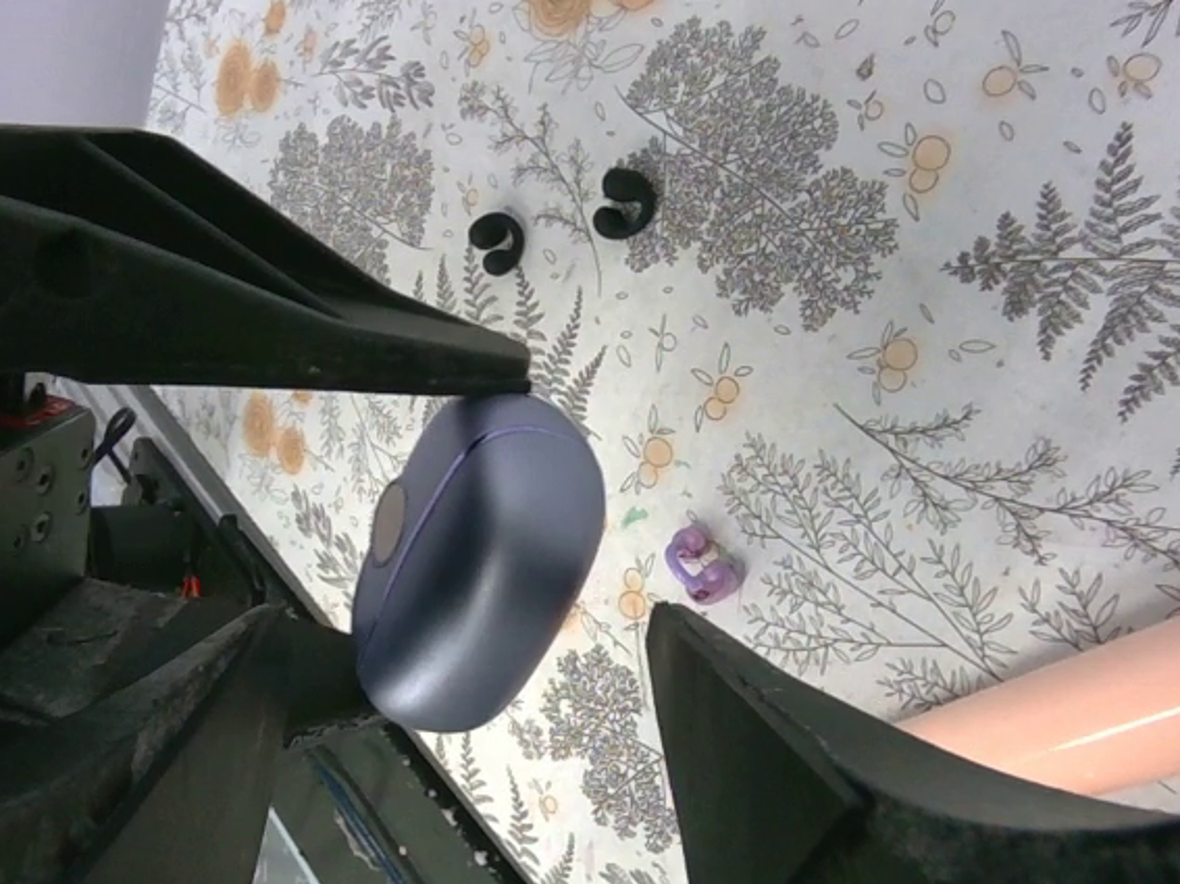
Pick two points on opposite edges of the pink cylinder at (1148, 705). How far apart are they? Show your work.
True span ≈ 3.2 cm
Endpoints: (1123, 639), (1175, 775)
Apparent span = √((1175 - 1123)² + (775 - 639)²) = 146 px
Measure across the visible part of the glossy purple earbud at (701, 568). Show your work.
True span ≈ 2.9 cm
Endpoints: (672, 537), (728, 596)
Apparent span = √((728 - 672)² + (596 - 537)²) = 81 px
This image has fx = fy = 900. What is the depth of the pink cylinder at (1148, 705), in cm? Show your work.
Distance = focal length × true span / apparent span = 900 × 3.2 / 146 = 19.7 cm
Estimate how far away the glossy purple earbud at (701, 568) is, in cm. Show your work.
Distance = focal length × true span / apparent span = 900 × 2.9 / 81 = 32.2 cm
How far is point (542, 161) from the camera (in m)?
0.38
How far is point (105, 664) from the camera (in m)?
0.17
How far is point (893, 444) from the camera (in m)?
0.28
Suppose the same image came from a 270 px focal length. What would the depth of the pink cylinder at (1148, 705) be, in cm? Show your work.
Distance = focal length × true span / apparent span = 270 × 3.2 / 146 = 5.9 cm
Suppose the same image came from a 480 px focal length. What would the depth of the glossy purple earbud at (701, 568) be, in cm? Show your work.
Distance = focal length × true span / apparent span = 480 × 2.9 / 81 = 17.2 cm
